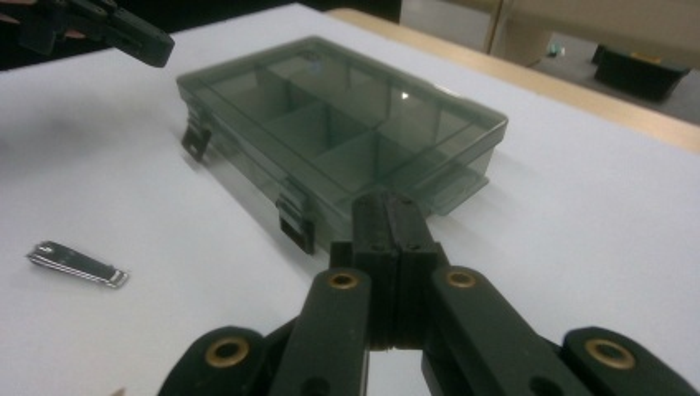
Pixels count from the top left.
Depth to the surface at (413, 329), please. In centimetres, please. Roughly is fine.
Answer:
8 centimeters.
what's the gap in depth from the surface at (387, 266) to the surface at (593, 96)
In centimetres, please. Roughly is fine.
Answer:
30 centimeters.
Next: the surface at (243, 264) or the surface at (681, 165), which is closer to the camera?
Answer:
The surface at (243, 264).
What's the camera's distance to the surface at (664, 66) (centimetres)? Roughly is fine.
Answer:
160 centimeters.
